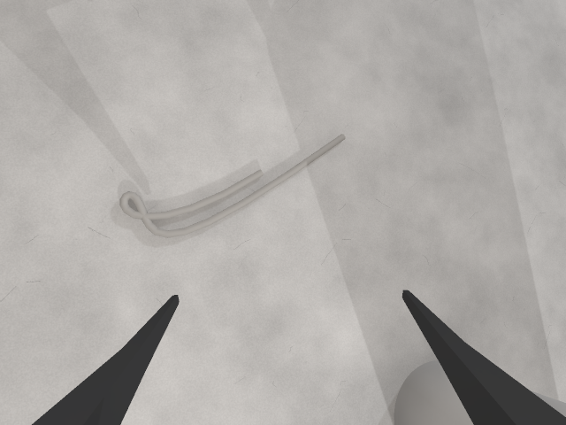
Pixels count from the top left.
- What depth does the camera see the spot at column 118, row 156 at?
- 15 centimetres.
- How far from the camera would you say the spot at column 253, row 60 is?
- That's 17 centimetres.
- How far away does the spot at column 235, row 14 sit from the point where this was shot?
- It's 17 centimetres away.
